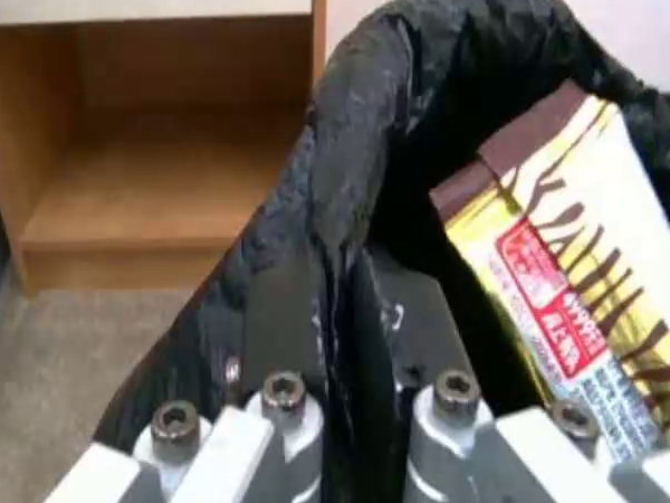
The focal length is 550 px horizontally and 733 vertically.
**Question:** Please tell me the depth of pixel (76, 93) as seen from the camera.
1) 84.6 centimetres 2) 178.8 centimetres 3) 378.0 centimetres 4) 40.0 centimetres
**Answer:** 1

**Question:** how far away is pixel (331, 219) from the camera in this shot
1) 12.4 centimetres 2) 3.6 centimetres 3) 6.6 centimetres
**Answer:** 1

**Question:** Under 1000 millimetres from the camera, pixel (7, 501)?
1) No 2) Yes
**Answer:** 2

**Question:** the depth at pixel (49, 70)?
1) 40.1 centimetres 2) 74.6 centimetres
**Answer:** 2

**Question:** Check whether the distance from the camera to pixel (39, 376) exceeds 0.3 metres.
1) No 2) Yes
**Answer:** 2

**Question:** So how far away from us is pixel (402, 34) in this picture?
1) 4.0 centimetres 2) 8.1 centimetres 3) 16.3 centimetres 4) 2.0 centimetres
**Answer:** 3

